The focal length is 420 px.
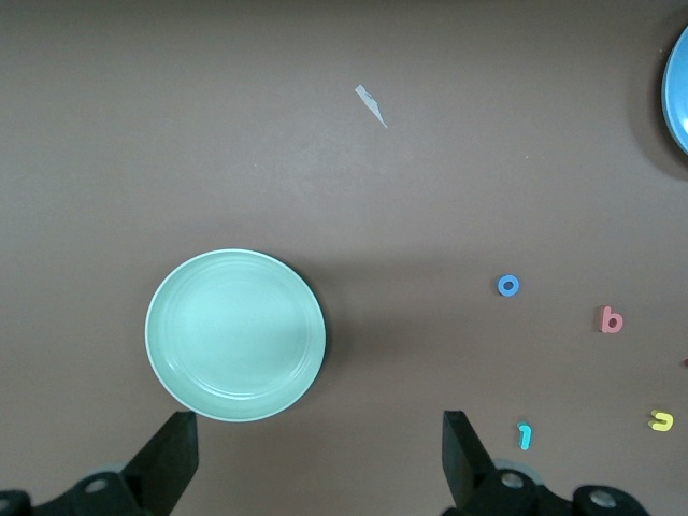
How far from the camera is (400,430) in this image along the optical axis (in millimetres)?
508

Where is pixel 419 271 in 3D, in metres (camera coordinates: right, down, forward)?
(0.084, 0.010, 0.482)

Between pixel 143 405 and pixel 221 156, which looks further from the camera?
pixel 143 405

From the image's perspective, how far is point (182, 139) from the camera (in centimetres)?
45.5

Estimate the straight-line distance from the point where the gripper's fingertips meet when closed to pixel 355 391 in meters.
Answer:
0.35

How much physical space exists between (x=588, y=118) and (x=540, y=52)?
0.301 feet

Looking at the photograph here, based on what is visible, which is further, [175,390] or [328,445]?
[328,445]

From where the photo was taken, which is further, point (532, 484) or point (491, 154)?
point (491, 154)

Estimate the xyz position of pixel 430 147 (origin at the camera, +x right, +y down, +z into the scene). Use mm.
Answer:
(93, -128, 463)

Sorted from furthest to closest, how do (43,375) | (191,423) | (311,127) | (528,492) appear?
(43,375) > (311,127) > (191,423) > (528,492)

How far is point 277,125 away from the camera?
0.46 meters

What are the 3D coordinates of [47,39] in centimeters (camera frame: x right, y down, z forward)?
(-31.6, -23.6, 43.7)

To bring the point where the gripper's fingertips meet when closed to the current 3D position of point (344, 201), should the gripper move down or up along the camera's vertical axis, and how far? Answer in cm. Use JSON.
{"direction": "up", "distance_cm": 13.1}

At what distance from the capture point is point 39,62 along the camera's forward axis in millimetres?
440

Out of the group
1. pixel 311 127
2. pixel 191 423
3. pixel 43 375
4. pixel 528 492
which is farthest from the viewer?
pixel 43 375

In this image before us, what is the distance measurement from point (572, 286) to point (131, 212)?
51.5 centimetres

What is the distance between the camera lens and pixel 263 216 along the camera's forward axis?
1.539 ft

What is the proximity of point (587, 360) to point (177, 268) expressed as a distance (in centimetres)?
49.1

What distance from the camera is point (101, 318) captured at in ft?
1.57

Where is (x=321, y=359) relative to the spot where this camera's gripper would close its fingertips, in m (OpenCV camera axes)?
(-0.018, 0.047, 0.304)

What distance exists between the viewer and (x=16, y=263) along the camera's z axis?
1.537 feet

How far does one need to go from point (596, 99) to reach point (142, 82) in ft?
1.64

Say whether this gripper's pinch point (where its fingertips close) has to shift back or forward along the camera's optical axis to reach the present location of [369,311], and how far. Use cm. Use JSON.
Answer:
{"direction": "forward", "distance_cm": 32.3}

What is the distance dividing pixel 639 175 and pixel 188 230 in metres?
0.52

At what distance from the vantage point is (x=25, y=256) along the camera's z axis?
1.534 feet

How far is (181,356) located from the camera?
0.48 metres

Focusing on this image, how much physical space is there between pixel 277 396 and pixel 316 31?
40.7 centimetres
